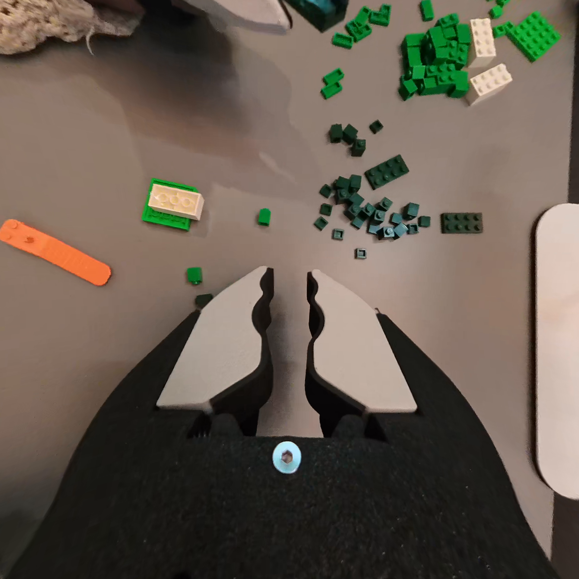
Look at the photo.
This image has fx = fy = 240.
Depth reading at the spot at <189, 295>, in centimeters? The distance between the lens and the spot at <189, 295> is 17.8 centimetres.
Given 40 centimetres, is the spot at <75, 434> nearer the camera than that? True or false? true
Guess how far the spot at <30, 506> is from the lens. (in centimeters) The scene depth at the spot at <30, 506> is 16.1 centimetres.
For this image, determine the depth of the spot at <409, 190>. (in centimeters) The camera sees the spot at <409, 190> at a depth of 19.4 centimetres.
